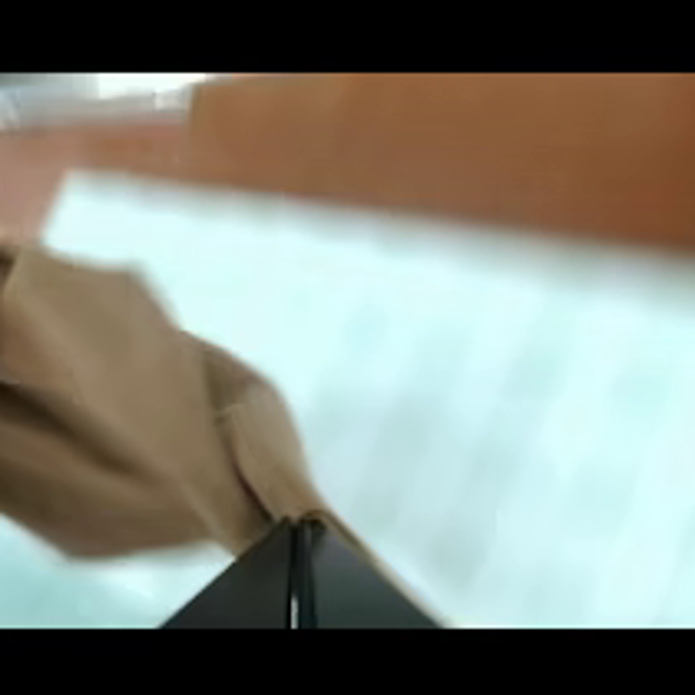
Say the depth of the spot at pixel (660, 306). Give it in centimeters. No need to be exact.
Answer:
About 61 cm
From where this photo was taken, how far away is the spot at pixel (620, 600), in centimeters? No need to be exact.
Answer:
About 52 cm
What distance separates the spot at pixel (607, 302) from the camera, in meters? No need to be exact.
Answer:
About 0.62 m
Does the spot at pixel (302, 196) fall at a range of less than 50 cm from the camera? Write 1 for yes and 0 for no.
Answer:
0
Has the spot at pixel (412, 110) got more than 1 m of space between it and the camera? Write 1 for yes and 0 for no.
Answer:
0
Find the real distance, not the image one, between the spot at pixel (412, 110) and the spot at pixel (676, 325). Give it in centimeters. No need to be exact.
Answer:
About 36 cm
